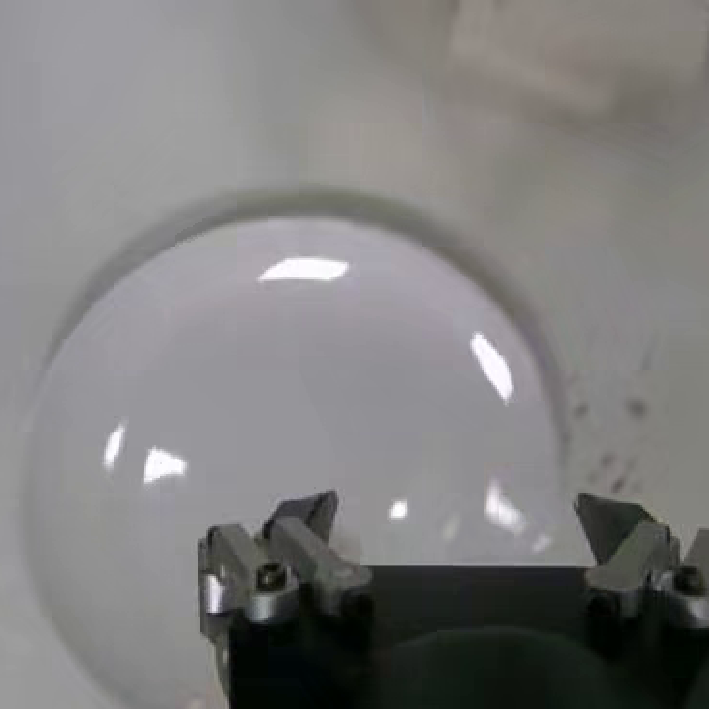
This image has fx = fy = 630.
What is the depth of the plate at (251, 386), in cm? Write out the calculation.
Actual span ≈ 31.1 cm
Edge pixels: (27, 522), (534, 349)
Apparent span = √((534 − 27)² + (522 − 349)²) = 536 px
Distance from the camera = focal length × actual span ÷ apparent span = 630 × 31.1 ÷ 536 = 36.6 cm
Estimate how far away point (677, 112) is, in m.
0.433
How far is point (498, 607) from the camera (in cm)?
14.8
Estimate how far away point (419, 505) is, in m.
0.408
